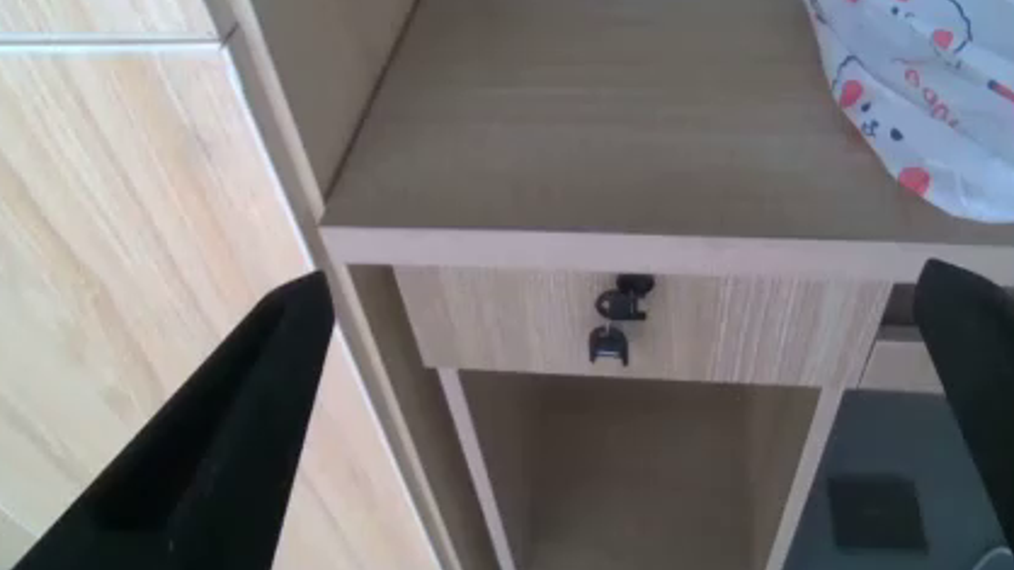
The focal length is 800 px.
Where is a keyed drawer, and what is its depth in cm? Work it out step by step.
Position in the image: (736, 328)
Edges: (409, 314), (874, 336)
Apparent size = √((874 − 409)² + (336 − 314)²) = 466 px
Actual size ≈ 29.0 cm
Depth = focal length × actual size / apparent size = 800 × 29.0 / 466 = 49.8 cm
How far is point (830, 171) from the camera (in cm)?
45.1
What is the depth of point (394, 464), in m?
0.640
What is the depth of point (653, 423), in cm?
101.9
